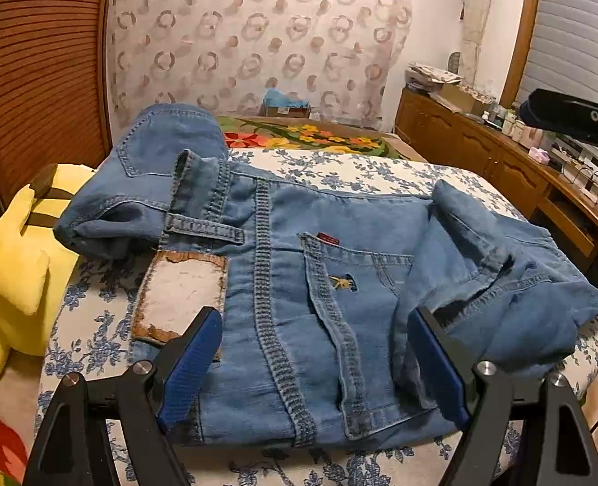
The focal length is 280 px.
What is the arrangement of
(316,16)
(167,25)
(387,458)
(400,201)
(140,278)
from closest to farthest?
(387,458), (140,278), (400,201), (167,25), (316,16)

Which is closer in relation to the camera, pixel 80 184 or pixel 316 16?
pixel 80 184

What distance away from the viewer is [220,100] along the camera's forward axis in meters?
1.767

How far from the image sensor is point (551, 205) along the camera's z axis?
94.2 cm

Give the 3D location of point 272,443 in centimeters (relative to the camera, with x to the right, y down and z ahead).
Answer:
(-1.4, 9.8, 11.2)

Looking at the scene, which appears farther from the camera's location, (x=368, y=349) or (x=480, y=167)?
(x=480, y=167)

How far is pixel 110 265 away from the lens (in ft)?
0.681

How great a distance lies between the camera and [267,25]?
1479mm

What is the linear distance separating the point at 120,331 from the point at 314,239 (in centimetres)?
16.4

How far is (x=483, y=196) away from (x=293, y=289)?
43.4 centimetres

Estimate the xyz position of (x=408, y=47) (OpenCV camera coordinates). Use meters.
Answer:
(0.843, -1.559, 1.703)

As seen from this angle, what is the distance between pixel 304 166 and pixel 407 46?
212.9 centimetres

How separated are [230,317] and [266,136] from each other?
1.126 m

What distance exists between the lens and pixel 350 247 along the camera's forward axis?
8.93 inches

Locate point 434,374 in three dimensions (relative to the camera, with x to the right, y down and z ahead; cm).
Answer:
(4.4, 4.4, 7.7)

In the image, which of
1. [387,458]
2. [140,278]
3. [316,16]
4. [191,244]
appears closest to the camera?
[387,458]

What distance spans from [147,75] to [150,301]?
2049 millimetres

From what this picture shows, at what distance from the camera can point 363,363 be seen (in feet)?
0.511

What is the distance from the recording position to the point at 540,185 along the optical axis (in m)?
0.991

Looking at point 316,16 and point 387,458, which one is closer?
point 387,458

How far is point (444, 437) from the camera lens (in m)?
0.134

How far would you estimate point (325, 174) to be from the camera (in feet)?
1.238

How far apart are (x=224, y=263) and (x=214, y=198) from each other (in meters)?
0.048
